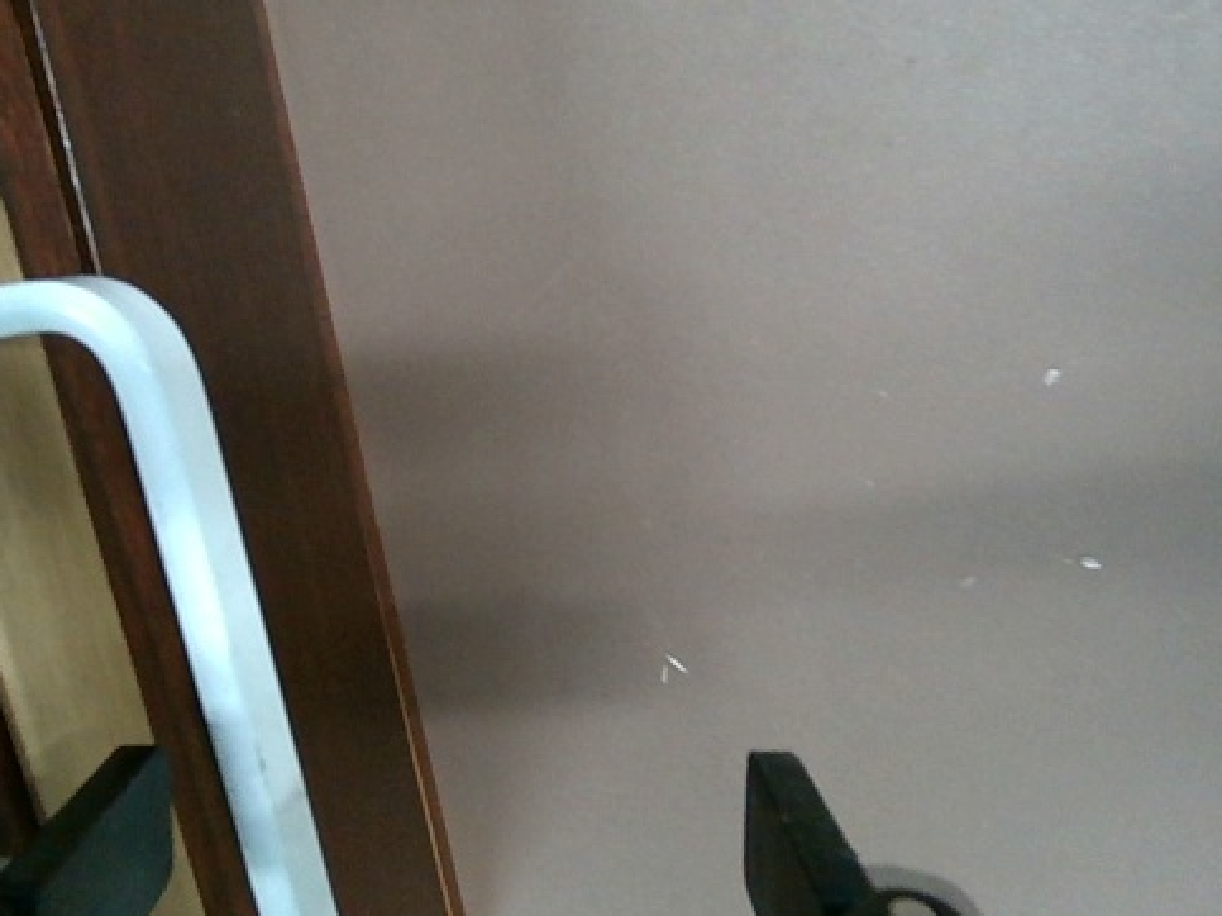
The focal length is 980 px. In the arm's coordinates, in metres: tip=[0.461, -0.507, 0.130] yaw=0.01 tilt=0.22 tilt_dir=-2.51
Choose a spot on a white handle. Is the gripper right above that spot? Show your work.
White handle: pixel (148, 360)
Where the gripper would land: (565, 541)
Gap right in the image ≈ -0.040 m
Gap up in the image ≈ 0.076 m
Image right, in the arm's axes = (cos(yaw), sin(yaw)) = (cos(0.01), sin(0.01)) = (1.000, 0.010)
Image up, in the arm's axes = (-sin(yaw), cos(yaw)) = (-0.010, 1.000)
Move = gap right · image right + gap up · image up = -0.040 · (1.000, 0.010) + 0.076 · (-0.010, 1.000) = (-0.041, 0.076) m
New position = tip + move = (0.461, -0.507) + (-0.041, 0.076) = (0.420, -0.431) m
Length of the move = √((-0.041)² + 0.076²) = 0.086 m
Lined up (within 0.02 m)? 0.086 ≥ 0.02, so no
